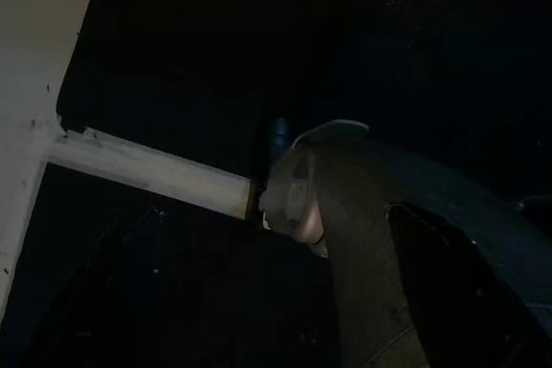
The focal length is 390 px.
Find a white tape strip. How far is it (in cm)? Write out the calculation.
Position in the image: (149, 169)
Endpoints: (53, 140), (251, 199)
Span in the image = sqrt((251 - 53)^2 + (199 - 140)^2) = 207 px
True span: about 32.9 cm
Distance = focal length * true span / span in the image = 390 * 32.9 / 207 = 62.0 cm
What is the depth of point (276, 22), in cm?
61.9
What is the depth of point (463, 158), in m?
0.707
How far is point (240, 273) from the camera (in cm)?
67.9
